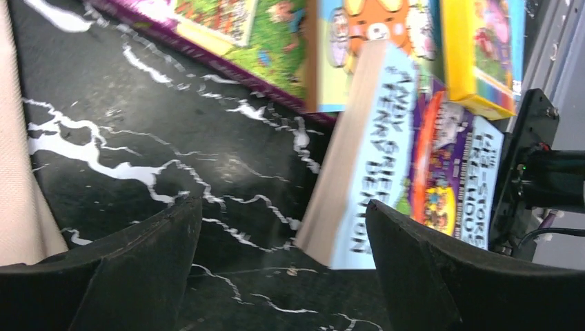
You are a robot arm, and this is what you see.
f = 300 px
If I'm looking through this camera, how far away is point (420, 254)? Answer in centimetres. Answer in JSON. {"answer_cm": 8.8}
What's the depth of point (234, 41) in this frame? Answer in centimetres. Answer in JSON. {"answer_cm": 15.0}
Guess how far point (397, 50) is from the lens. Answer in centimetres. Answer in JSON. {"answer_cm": 16.9}
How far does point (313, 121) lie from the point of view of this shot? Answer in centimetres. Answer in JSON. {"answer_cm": 20.2}
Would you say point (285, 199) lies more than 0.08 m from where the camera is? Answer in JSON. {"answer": true}
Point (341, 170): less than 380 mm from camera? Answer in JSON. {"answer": true}
